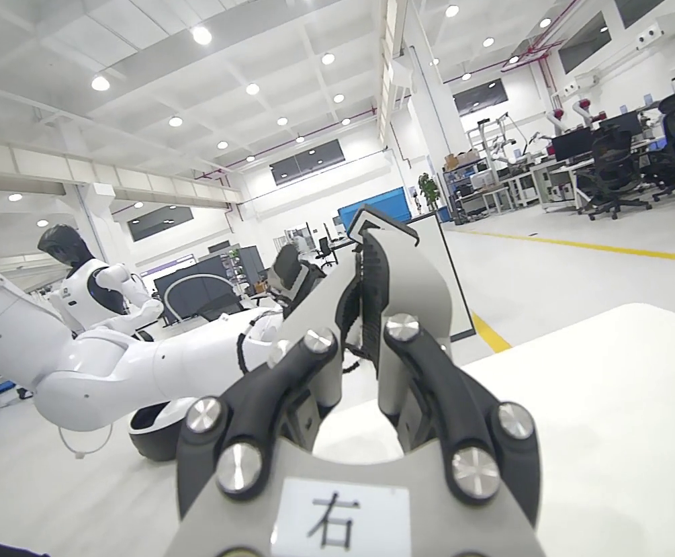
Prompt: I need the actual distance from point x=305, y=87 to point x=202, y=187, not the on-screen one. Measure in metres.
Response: My estimate is 3.28 m.

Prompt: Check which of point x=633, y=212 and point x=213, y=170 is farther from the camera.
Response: Point x=213, y=170 is further.

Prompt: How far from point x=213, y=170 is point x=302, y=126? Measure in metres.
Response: 2.32 m or so.

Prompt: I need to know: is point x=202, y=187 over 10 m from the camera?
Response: No

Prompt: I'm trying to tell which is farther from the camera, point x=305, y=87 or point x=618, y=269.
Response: That's point x=305, y=87.

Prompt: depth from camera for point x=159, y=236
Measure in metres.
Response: Approximately 6.74 m.

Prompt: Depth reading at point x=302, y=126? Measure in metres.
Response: It's 6.86 m away.

